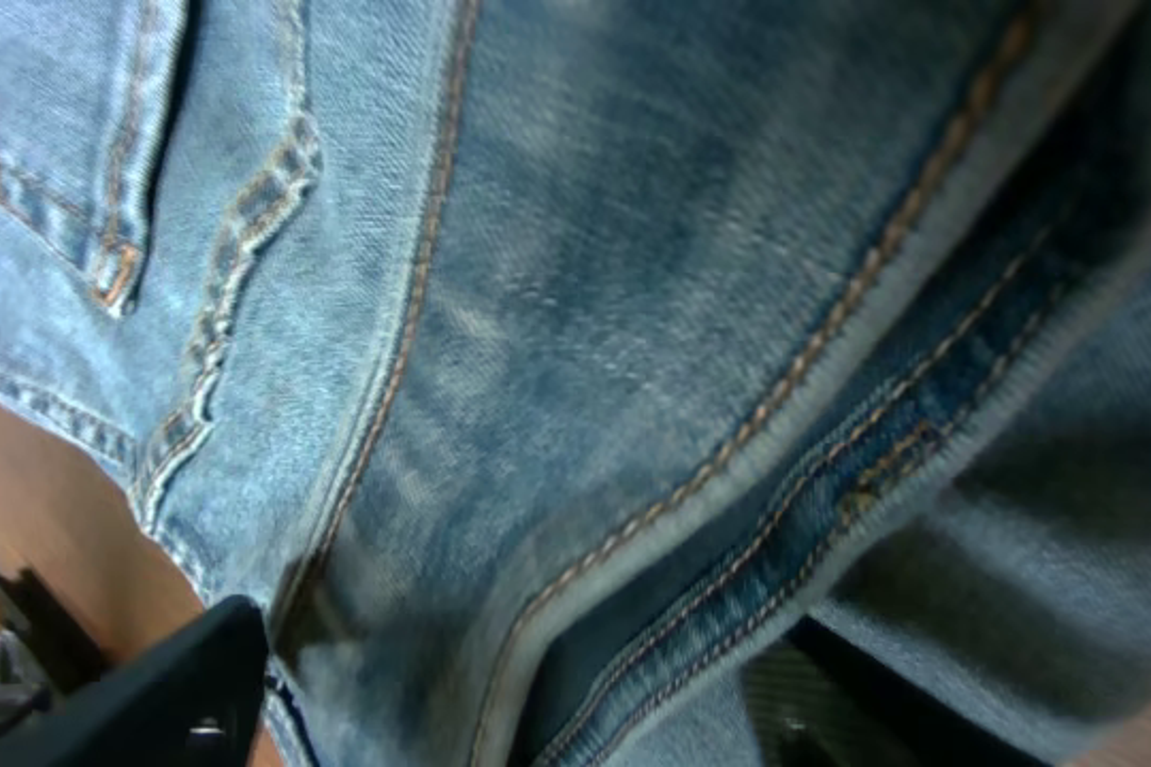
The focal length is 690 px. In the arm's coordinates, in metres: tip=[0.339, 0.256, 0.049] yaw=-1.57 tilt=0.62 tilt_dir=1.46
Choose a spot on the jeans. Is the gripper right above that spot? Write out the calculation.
Jeans: at (531, 309)
Where the gripper would land: (523, 612)
Gap right in the image ≈ -0.001 m
Gap up in the image ≈ 0.044 m
Image right, in the arm's axes = (cos(yaw), sin(yaw)) = (cos(-1.57), sin(-1.57)) = (0.001, -1.000)
Image up, in the arm's axes = (-sin(yaw), cos(yaw)) = (1.000, 0.001)
Move = gap right × image right + gap up × image up = -0.001 × (0.001, -1.000) + 0.044 × (1.000, 0.001) = (0.044, 0.001) m
Goal = tip + move = (0.339, 0.256) + (0.044, 0.001) = (0.383, 0.257) m
Distance to move = √(0.044² + 0.001²) = 0.044 m
Lined up (within 0.02 m)? 0.044 ≥ 0.02, so no
